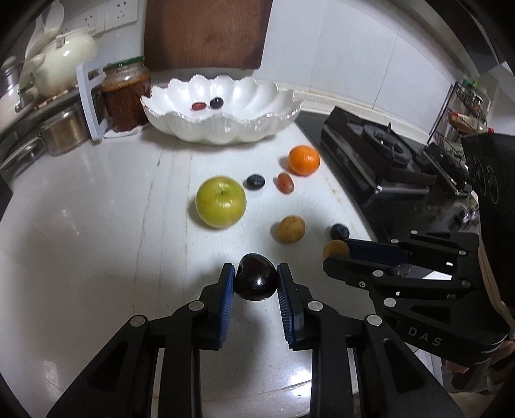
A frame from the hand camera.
Teleop here, how wide is the green apple so I can set the jaws? (in m)
0.046m

How far back from the lens is the dark cherry @ (256, 280)? (in m)
0.107m

In this image, which is closer: the black gas stove or the green apple?
the green apple

